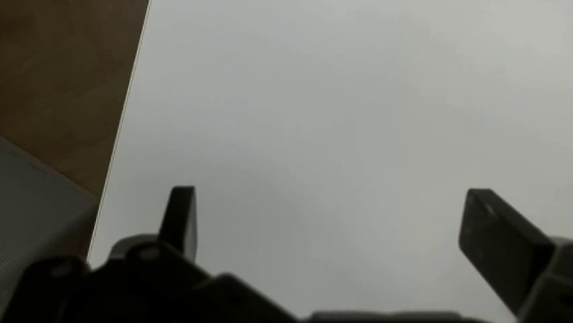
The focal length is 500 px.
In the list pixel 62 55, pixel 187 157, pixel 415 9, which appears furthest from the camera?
pixel 62 55

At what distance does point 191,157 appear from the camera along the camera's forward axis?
1.330 ft

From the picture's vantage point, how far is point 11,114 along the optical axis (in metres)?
1.116

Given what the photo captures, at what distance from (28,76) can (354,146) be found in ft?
3.193

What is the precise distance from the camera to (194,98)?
39.5 centimetres

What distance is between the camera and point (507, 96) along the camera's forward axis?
0.391 metres

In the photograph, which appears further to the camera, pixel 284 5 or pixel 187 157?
pixel 187 157

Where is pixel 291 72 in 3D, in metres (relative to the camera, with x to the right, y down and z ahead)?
(0.004, -0.070, 0.390)

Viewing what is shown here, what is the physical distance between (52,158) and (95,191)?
12.8cm

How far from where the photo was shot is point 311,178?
1.334ft

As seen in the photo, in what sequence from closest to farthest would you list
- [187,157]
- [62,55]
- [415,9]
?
[415,9]
[187,157]
[62,55]

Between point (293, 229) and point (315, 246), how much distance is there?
0.077 ft

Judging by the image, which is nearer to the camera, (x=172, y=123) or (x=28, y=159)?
(x=172, y=123)

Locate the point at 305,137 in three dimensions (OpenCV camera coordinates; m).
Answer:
(0.015, -0.019, 0.400)

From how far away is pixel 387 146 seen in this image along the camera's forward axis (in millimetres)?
400

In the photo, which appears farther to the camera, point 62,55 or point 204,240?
point 62,55

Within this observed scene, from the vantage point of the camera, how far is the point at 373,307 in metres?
0.425

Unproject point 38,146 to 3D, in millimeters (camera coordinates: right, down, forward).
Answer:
(-590, -36, 1130)

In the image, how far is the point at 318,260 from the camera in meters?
0.420

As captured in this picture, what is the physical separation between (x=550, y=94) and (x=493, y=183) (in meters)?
0.077

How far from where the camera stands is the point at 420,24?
0.382 metres

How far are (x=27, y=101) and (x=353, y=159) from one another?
97.8 centimetres

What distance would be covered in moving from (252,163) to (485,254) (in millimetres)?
268
